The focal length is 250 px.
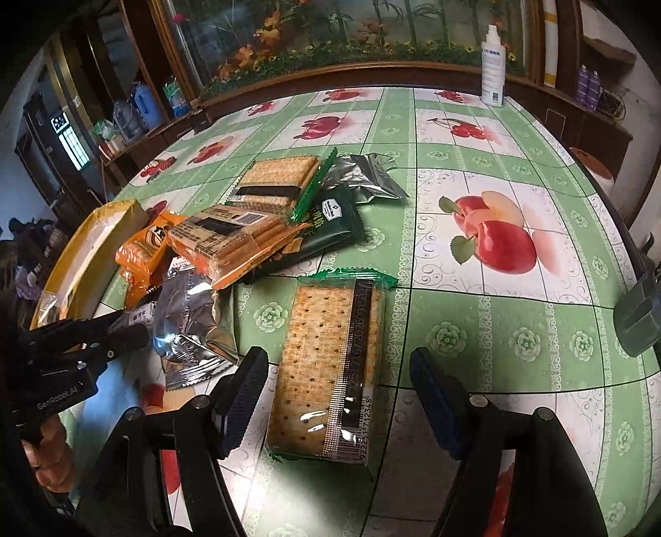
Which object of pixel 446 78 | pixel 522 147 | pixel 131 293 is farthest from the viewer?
pixel 446 78

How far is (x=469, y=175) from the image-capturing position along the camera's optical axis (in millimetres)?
199

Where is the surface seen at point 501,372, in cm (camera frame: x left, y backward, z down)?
(-8.6, -10.7, 4.6)

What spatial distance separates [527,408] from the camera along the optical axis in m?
0.093

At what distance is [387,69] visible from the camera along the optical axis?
0.787 metres

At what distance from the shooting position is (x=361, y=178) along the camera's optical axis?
0.588 feet

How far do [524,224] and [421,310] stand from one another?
0.121 metres

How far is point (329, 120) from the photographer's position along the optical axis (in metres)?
0.326

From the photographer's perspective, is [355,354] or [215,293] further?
[215,293]

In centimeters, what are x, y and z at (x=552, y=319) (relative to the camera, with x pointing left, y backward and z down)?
(-13.3, -11.4, 2.2)

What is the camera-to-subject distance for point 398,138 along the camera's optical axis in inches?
10.12

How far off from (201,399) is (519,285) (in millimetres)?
177

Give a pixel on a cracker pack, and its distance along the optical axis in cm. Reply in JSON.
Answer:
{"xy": [331, 372], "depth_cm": 10.5}

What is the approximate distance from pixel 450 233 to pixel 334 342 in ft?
0.373

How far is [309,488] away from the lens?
0.306 feet

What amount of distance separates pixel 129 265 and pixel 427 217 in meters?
0.255

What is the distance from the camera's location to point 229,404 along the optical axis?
72 mm

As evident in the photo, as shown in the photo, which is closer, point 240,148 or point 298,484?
point 298,484
